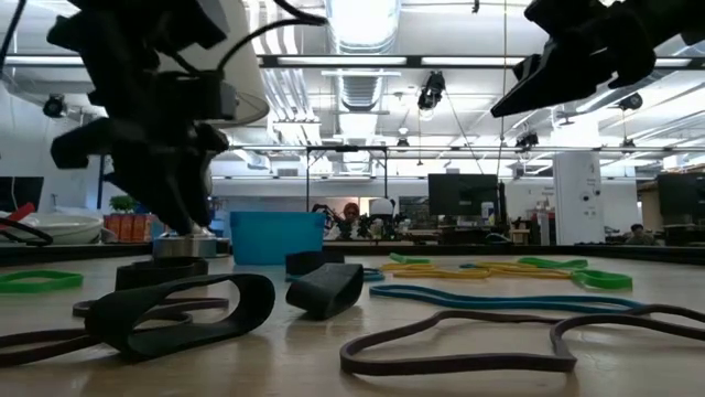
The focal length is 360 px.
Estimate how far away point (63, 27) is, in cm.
31.8
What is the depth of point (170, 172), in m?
0.312
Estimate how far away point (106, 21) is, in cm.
30.7
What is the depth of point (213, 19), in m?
0.307
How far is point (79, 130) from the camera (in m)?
0.245
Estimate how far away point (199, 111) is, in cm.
30.9
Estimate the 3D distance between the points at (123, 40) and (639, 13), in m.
0.467
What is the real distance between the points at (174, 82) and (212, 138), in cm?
8.9
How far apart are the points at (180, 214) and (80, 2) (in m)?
0.214
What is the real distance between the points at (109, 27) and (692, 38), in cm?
55.2
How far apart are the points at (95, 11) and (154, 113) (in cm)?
9.9
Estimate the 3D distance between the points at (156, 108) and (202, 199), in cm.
9.5
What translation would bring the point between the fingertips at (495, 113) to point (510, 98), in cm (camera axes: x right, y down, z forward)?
0.9, -1.1, -1.6
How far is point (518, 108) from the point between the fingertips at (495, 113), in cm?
2.3
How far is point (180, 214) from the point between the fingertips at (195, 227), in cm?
2.9
